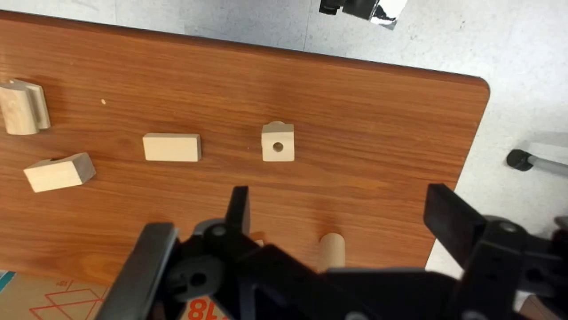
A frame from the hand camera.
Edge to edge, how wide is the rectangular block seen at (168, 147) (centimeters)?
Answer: roughly 3.1 cm
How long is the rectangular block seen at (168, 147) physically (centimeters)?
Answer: 6.4 cm, roughly.
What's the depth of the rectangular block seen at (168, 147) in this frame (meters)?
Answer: About 0.358 m.
